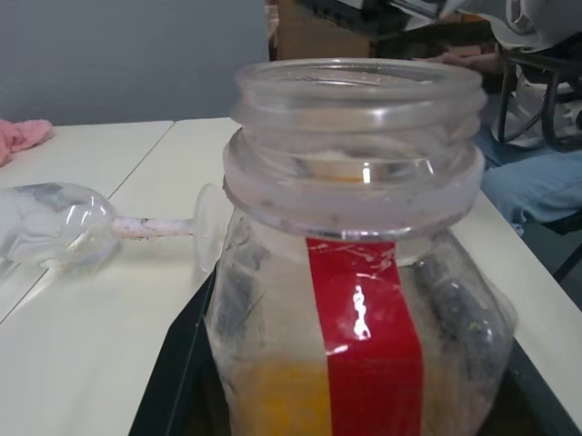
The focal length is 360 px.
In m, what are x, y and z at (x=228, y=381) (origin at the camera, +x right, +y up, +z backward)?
(-0.011, -0.029, -0.064)

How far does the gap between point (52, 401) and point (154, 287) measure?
0.310ft

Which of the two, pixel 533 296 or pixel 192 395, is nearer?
pixel 192 395

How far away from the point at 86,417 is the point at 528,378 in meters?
0.220

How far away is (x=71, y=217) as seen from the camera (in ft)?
0.933

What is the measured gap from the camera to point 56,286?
28.6cm

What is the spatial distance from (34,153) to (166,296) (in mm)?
452

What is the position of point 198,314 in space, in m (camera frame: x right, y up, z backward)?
(-0.018, -0.019, -0.070)

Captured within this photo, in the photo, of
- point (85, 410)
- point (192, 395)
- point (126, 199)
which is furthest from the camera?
point (126, 199)

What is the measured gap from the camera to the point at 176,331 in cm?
6.8

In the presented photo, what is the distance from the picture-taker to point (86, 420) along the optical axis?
19.5 centimetres

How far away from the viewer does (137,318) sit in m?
0.253

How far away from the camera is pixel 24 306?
271 millimetres

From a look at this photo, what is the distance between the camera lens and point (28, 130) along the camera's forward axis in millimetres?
573

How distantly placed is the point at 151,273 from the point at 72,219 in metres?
0.076

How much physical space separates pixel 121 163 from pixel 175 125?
0.506 ft

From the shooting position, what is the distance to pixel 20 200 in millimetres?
284

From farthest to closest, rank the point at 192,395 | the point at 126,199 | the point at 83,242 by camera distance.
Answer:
the point at 126,199, the point at 83,242, the point at 192,395

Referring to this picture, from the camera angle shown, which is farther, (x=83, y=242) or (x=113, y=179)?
(x=113, y=179)

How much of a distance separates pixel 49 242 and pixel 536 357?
0.351 meters

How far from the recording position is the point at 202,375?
61 mm

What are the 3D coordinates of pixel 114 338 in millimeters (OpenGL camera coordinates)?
(-119, -80, -240)

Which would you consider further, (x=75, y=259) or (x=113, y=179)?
(x=113, y=179)
